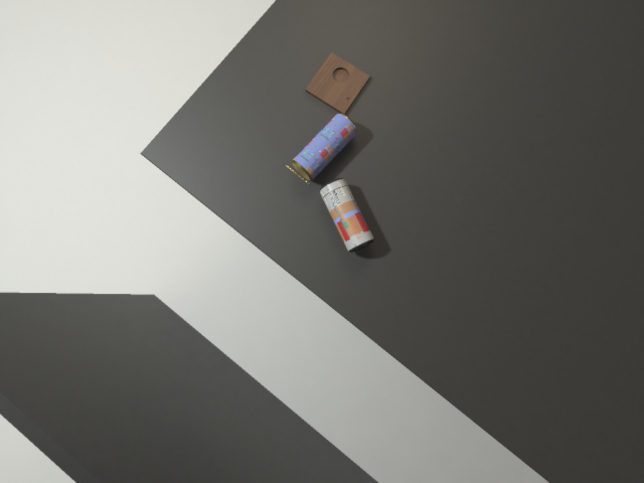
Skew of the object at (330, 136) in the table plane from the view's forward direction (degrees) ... 42
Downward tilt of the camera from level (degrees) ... 83
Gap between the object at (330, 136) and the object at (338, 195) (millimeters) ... 24
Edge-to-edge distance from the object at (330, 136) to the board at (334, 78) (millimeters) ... 16
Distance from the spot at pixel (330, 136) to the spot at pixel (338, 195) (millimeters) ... 114
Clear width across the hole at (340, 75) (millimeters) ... 33
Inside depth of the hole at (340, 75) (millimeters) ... 7
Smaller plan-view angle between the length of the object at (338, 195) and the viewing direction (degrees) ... 25
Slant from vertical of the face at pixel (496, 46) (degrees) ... 90
